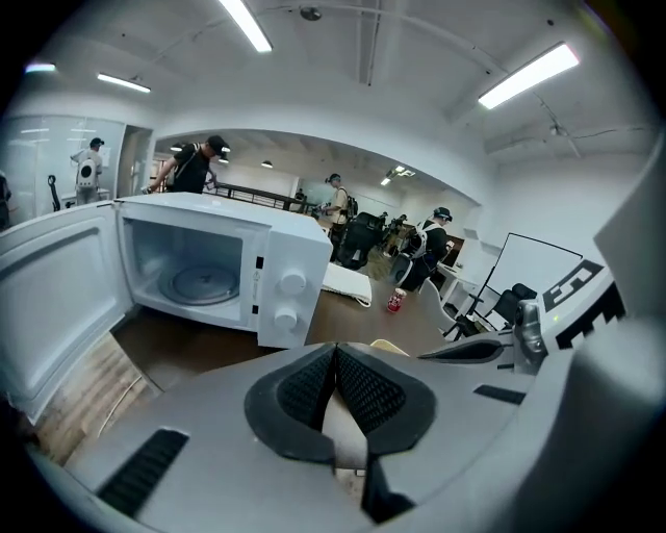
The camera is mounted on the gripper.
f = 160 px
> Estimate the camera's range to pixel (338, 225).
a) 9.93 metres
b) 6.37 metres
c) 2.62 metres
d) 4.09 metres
c
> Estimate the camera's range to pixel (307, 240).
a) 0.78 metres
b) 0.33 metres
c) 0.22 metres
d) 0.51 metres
c
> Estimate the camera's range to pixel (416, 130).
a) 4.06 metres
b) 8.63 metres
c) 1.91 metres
c
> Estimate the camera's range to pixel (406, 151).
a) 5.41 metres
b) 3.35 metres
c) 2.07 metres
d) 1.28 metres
c
